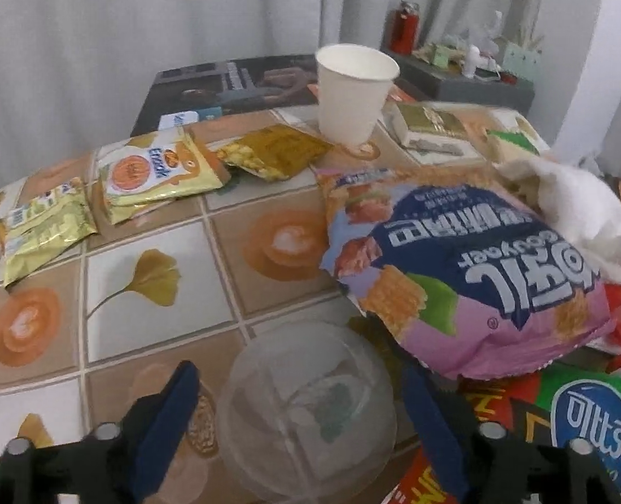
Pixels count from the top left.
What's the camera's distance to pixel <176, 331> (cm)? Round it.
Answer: 17 centimeters
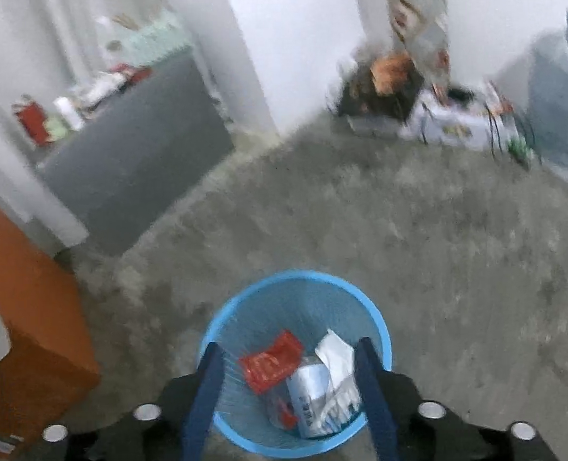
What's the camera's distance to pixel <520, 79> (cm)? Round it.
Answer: 78 centimeters
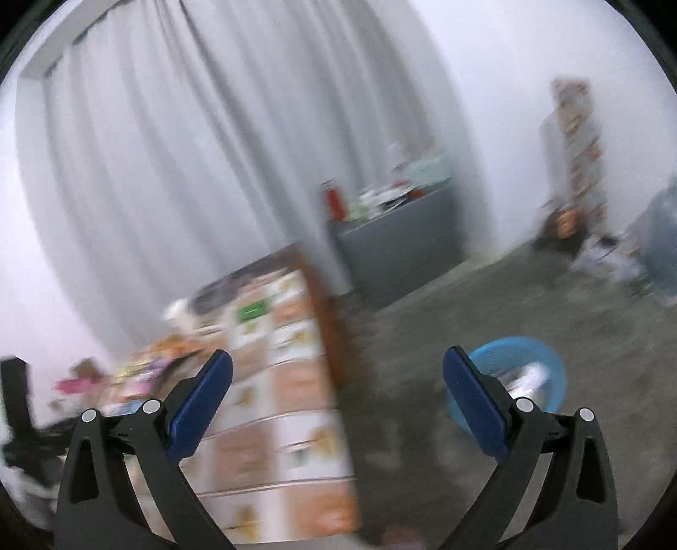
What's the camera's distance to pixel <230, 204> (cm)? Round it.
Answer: 108 centimeters
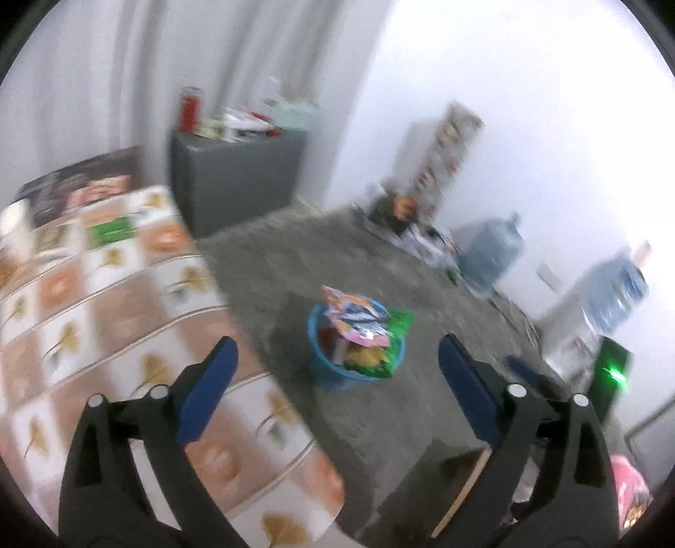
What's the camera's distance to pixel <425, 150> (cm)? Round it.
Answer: 142 centimeters
